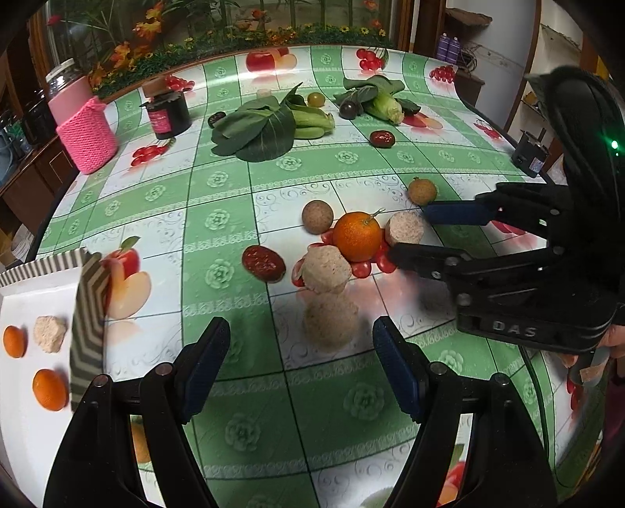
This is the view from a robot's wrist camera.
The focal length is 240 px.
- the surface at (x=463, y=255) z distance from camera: 4 inches
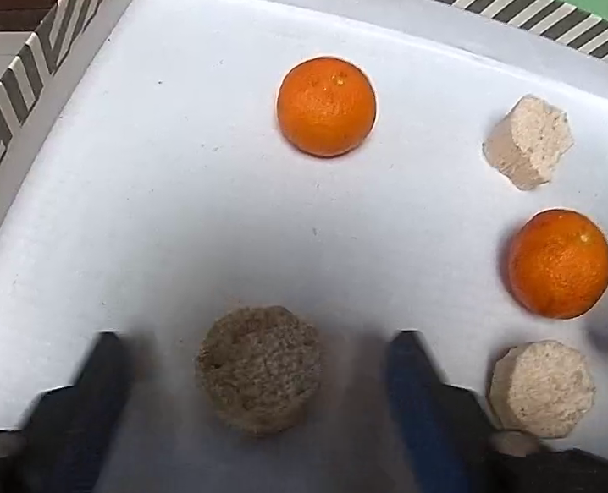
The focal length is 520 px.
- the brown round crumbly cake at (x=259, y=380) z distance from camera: 4 inches
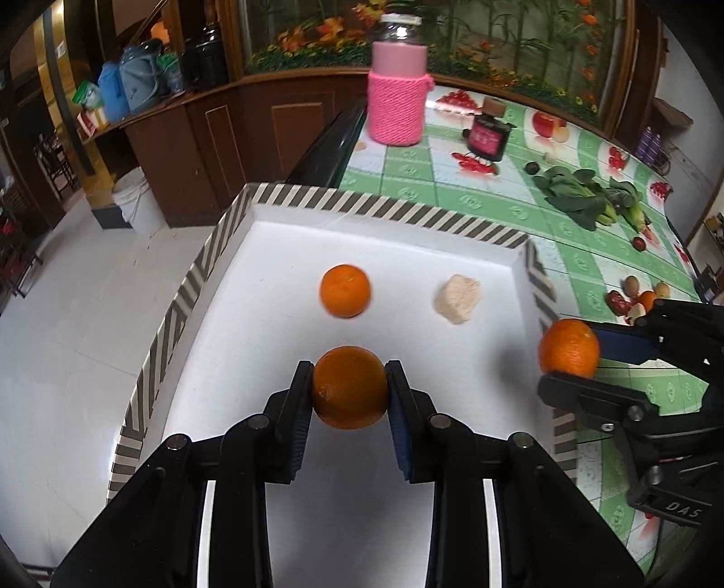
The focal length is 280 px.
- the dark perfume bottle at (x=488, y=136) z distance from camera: 12 inches
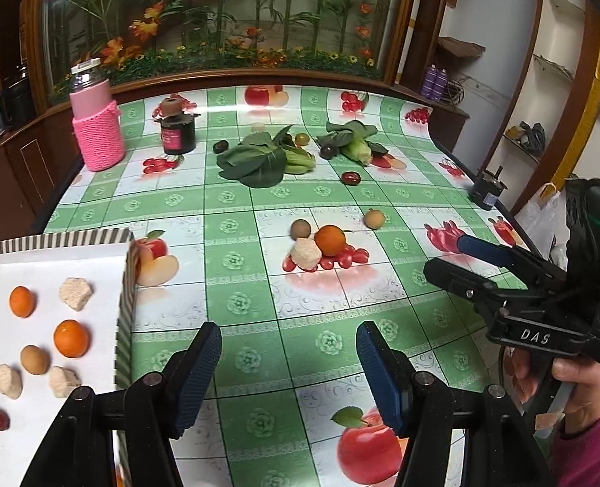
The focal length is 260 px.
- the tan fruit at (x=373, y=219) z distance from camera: 12 inches
